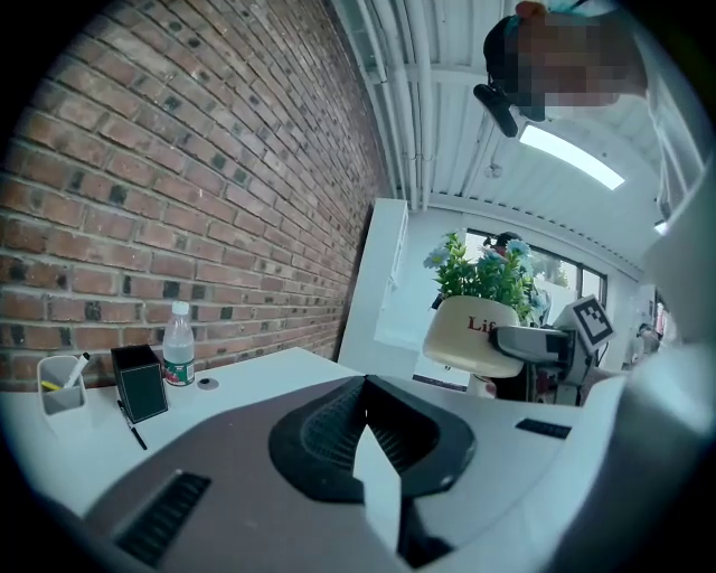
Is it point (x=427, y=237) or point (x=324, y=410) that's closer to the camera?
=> point (x=324, y=410)
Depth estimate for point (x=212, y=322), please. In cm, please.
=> 27.3 cm
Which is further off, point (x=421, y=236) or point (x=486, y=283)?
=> point (x=421, y=236)
